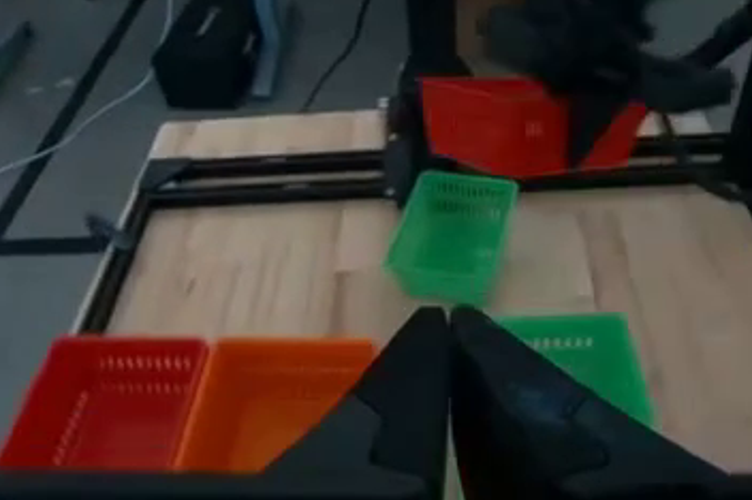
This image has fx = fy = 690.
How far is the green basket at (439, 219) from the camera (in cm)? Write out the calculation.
Real size ≈ 12.1 cm
Opposite edges: (400, 224), (502, 247)
Size in the image = √((502 - 400)² + (247 - 224)²) = 105 px
Distance from the camera = focal length · real size / size in the image = 690 · 12.1 / 105 = 79.5 cm
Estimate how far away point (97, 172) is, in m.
2.402
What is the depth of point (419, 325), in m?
0.097
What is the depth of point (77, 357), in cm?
47.9
